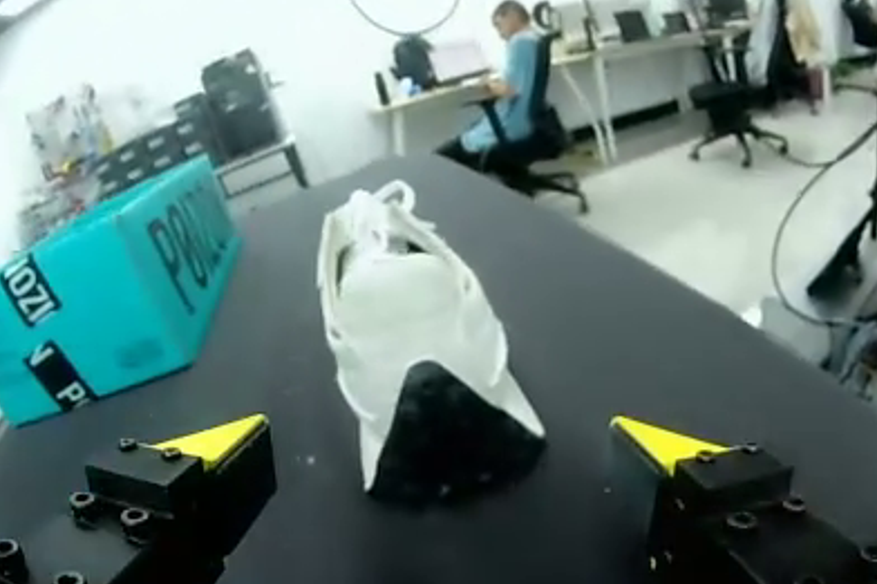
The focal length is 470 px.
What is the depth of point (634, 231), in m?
2.072
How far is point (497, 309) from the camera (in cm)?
35.0
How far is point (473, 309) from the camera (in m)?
0.201
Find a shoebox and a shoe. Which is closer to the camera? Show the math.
Shoebox: at (110, 303), depth ≈ 34.4 cm
Shoe: at (410, 345), depth ≈ 18.0 cm
Comparison: 18.0 < 34.4
Closer to the camera: shoe
